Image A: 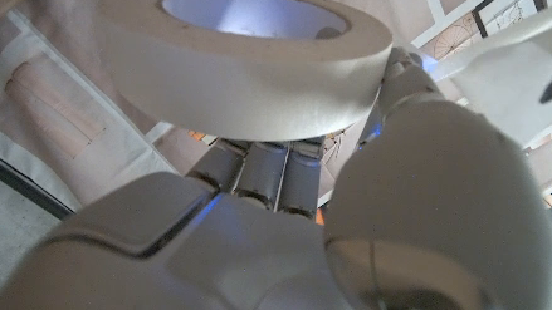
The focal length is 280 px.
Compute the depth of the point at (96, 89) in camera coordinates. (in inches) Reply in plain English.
Depth: 19.0 in.
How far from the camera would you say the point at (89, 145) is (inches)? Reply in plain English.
I'd say 20.5 in.
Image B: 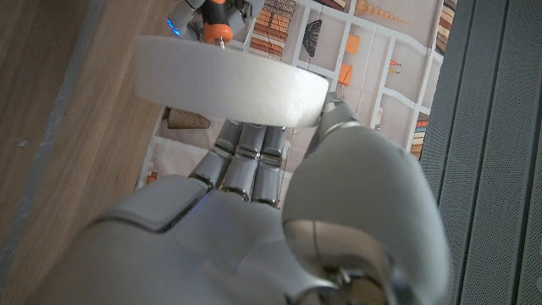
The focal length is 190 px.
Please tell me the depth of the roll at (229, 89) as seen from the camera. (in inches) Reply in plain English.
It's 3.1 in away.
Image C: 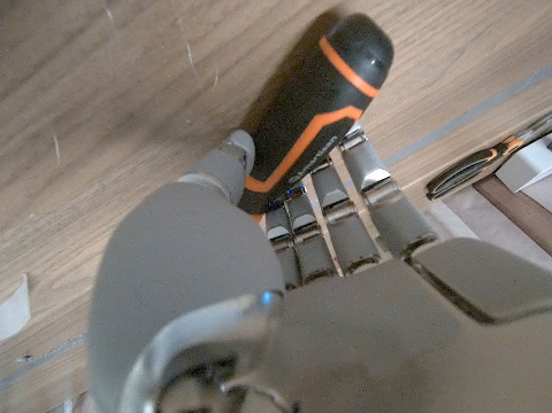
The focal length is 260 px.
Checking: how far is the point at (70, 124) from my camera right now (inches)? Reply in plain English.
I'd estimate 3.2 in.
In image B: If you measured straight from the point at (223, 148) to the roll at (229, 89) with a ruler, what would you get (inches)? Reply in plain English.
My estimate is 1.9 in.
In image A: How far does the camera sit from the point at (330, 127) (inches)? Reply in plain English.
I'd say 3.8 in.
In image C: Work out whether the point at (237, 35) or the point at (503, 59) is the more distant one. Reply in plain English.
That would be the point at (503, 59).
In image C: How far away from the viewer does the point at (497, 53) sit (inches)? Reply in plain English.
Around 5.7 in.
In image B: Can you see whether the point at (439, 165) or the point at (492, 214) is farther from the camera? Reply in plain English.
I'd go with the point at (439, 165).
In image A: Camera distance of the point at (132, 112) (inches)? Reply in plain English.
About 19.7 in.
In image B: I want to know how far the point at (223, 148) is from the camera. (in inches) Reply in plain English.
Around 4.7 in.
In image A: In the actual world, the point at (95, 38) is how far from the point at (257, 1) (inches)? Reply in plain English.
Approximately 16.0 in.
